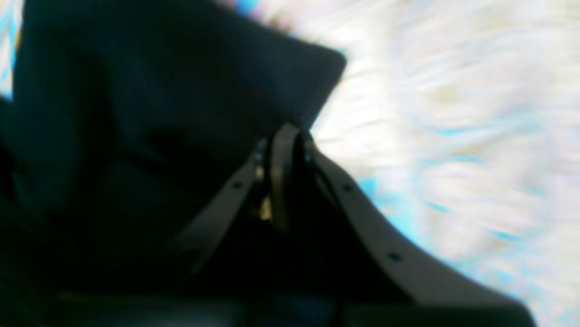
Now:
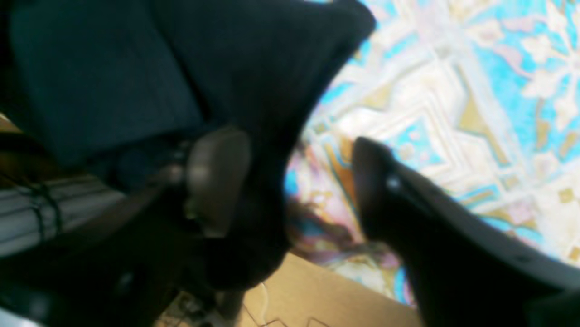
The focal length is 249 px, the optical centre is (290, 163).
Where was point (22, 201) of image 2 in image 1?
out of view
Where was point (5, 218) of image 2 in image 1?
out of view
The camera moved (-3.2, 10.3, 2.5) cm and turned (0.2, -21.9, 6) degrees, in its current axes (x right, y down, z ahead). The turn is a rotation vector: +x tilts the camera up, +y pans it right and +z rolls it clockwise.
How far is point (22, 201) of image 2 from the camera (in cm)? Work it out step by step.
Same point in image 1: out of view, so can't triangulate
Estimated depth ≈ 22.1 cm
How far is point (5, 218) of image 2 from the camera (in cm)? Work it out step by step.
Same point in image 1: out of view, so can't triangulate
Estimated depth ≈ 20.8 cm
